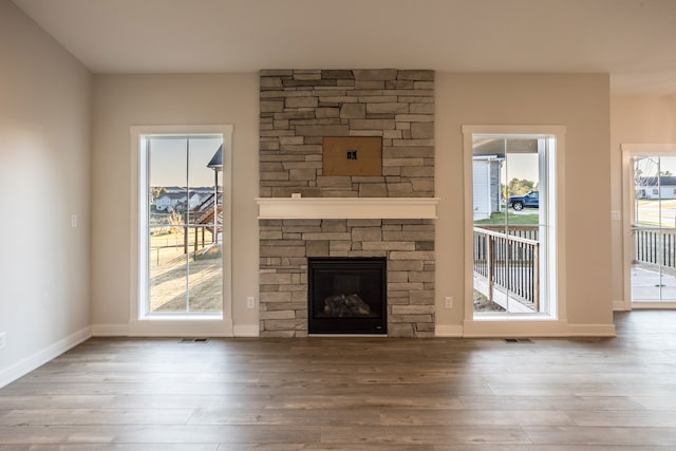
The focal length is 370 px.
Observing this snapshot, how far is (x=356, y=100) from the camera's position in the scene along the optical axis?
12.1ft

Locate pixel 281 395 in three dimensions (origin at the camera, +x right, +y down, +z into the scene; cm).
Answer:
(-38, 113, 246)

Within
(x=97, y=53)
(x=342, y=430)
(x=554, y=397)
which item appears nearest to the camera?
(x=342, y=430)

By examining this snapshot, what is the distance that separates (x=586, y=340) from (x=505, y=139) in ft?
6.99

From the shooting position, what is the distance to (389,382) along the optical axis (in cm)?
263

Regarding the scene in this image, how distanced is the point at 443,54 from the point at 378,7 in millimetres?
958

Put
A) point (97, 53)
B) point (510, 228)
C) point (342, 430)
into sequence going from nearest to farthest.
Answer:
point (342, 430), point (97, 53), point (510, 228)

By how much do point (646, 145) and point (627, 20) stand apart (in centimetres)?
252

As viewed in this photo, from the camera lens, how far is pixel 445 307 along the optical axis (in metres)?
3.71

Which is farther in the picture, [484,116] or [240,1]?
[484,116]

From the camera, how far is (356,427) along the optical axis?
2.09m

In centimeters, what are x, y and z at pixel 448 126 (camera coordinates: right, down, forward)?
(111, -100, 372)

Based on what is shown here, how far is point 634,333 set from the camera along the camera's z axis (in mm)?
3752

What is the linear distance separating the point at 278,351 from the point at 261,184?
1.59 meters

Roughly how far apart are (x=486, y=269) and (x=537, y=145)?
1.42m

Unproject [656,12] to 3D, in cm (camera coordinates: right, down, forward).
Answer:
(235, -157, 272)

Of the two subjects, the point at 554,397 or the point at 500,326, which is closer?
the point at 554,397

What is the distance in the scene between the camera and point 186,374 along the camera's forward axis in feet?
9.19

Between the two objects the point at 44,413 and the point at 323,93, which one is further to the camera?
the point at 323,93

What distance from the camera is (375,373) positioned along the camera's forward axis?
2801 mm

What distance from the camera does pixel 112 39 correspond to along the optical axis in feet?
10.1

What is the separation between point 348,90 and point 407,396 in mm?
2791

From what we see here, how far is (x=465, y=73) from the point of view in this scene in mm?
3727
